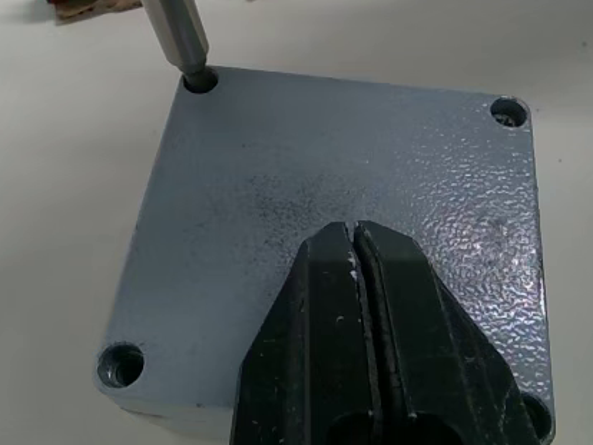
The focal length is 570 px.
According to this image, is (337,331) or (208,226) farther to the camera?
(208,226)

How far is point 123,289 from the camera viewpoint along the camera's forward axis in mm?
101

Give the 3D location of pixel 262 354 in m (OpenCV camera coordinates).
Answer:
(-0.004, 0.016, 0.068)

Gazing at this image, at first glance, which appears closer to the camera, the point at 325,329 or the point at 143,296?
the point at 325,329

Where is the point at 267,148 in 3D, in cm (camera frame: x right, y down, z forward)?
(-0.6, -1.5, 11.1)

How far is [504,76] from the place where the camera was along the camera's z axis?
0.568ft

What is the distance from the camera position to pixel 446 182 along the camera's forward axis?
0.108 metres

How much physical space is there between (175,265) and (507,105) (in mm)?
75

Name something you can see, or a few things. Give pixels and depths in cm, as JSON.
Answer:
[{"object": "lid", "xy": [327, 160], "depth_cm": 11.0}]

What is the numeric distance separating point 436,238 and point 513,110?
0.036 meters

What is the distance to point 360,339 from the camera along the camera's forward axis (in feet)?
0.220

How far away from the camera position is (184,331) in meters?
0.095

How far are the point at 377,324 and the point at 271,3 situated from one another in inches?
6.11

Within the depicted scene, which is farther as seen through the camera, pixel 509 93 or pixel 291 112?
pixel 509 93

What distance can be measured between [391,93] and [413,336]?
0.066 meters

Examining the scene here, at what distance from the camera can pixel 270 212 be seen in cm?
10.5

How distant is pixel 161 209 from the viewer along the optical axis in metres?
0.107

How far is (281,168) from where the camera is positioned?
10.9cm
